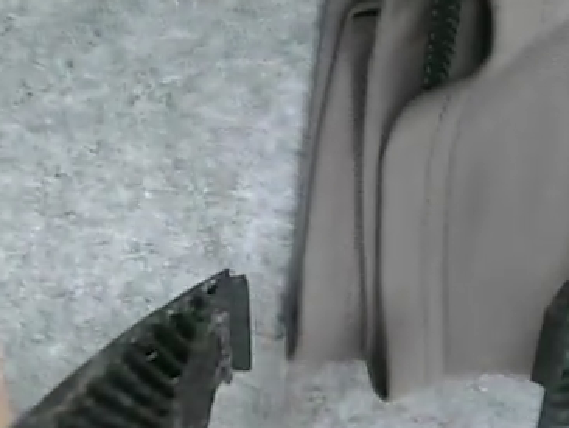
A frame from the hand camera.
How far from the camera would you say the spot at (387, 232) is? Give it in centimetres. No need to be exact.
The camera is 16cm from the spot at (387, 232).
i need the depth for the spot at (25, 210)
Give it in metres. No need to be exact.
The camera is 0.15m from the spot at (25, 210).
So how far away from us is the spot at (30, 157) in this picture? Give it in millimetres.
The spot at (30, 157) sits about 143mm away.
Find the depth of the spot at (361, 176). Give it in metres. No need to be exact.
Maybe 0.15m.
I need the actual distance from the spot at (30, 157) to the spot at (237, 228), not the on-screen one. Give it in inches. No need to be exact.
Around 2in, point to point.
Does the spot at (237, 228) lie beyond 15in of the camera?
no
